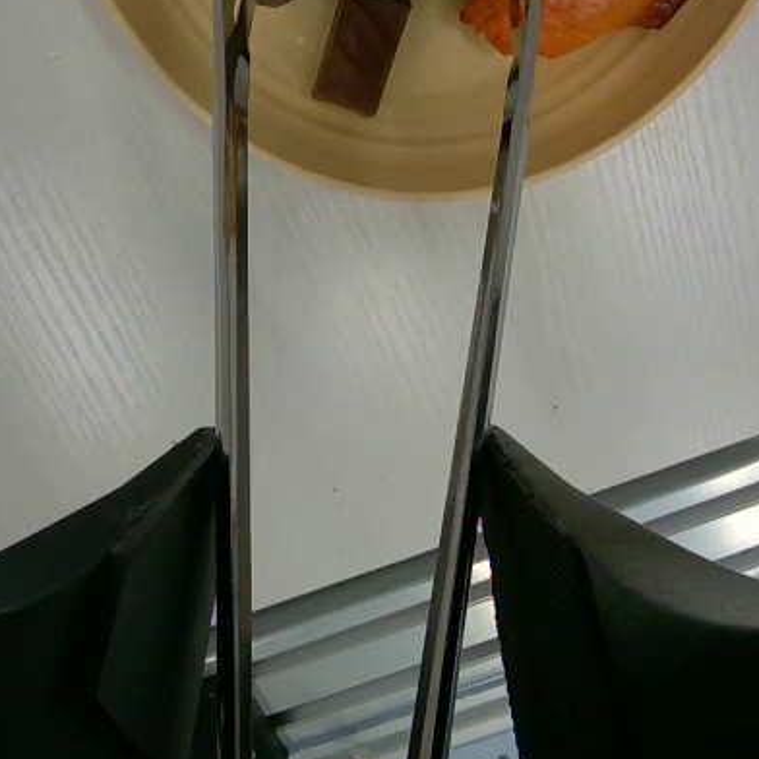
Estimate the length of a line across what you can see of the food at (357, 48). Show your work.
True size: about 2.0 cm
Edge pixels: (327, 39), (394, 59)
Size in pixels = sqrt((394 - 327)^2 + (59 - 39)^2) = 70 px
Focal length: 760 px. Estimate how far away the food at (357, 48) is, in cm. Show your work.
Depth = focal length * true size / size in pixels = 760 * 2.0 / 70 = 21.7 cm
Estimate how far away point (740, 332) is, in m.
0.270
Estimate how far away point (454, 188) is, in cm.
22.8
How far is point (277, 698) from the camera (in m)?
0.325
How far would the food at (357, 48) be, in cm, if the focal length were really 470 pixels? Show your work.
Depth = focal length * true size / size in pixels = 470 * 2.0 / 70 = 13.4 cm
